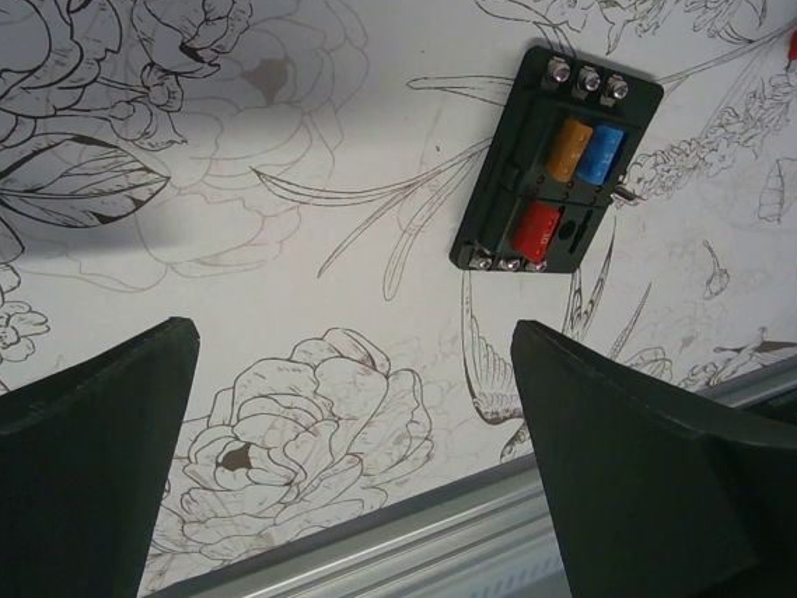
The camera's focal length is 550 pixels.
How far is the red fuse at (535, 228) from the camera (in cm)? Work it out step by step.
Actual span: about 1.9 cm
Endpoints: (524, 257), (544, 206)
Span in pixels = sqrt((544 - 524)^2 + (257 - 206)^2) = 55 px
Depth = focal length * actual span / span in pixels = 550 * 1.9 / 55 = 19.0 cm
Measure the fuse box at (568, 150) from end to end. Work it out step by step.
Actual span: about 8.3 cm
Endpoints: (524, 269), (601, 64)
Span in pixels = sqrt((601 - 524)^2 + (269 - 64)^2) = 219 px
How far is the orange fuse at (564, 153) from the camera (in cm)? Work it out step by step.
Actual span: about 1.8 cm
Endpoints: (553, 176), (580, 124)
Span in pixels = sqrt((580 - 553)^2 + (176 - 124)^2) = 59 px
Depth = focal length * actual span / span in pixels = 550 * 1.8 / 59 = 16.8 cm
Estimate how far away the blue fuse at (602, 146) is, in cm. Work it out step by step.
Actual span: about 1.8 cm
Endpoints: (588, 180), (610, 128)
Span in pixels = sqrt((610 - 588)^2 + (180 - 128)^2) = 56 px
Depth = focal length * actual span / span in pixels = 550 * 1.8 / 56 = 17.7 cm
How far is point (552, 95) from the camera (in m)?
0.184
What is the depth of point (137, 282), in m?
0.171
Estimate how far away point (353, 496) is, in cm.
27.6
